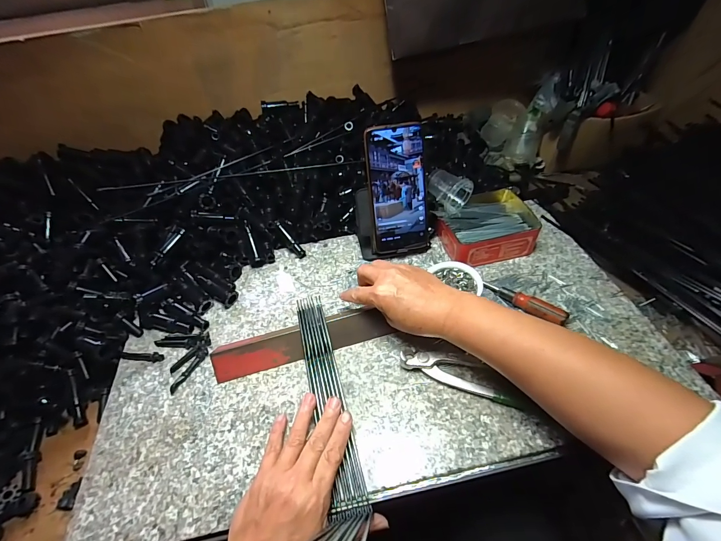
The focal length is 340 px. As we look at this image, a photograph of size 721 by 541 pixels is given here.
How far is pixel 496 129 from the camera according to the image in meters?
0.640

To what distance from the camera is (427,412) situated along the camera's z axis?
0.352 m

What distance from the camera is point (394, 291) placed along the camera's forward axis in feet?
1.153

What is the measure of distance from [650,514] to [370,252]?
14.96 inches

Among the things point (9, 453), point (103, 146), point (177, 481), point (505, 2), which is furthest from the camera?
point (103, 146)

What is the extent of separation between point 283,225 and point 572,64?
1.897 ft

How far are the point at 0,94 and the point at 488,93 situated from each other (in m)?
0.839

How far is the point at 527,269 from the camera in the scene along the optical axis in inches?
18.46

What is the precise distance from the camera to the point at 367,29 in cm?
56.7

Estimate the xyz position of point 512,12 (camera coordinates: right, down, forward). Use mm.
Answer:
(216, -364, 477)

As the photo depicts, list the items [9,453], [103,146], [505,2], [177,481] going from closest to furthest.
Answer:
[177,481]
[9,453]
[505,2]
[103,146]

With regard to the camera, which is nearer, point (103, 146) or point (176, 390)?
point (176, 390)

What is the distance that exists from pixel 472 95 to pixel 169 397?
729 mm

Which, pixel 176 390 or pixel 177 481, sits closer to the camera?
pixel 177 481

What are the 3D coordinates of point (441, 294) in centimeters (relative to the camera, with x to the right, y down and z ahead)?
(8.3, 2.4, 34.6)

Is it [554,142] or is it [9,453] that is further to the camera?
[554,142]

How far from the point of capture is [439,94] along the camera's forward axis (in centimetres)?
68.5

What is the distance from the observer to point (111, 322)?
1.432 feet

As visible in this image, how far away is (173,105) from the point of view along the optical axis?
58.3cm

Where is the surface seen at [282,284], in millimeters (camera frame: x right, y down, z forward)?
(-113, 20, 490)

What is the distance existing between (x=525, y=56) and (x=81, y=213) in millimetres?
801

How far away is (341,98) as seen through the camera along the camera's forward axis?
0.623 m

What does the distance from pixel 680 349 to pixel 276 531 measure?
0.478 metres
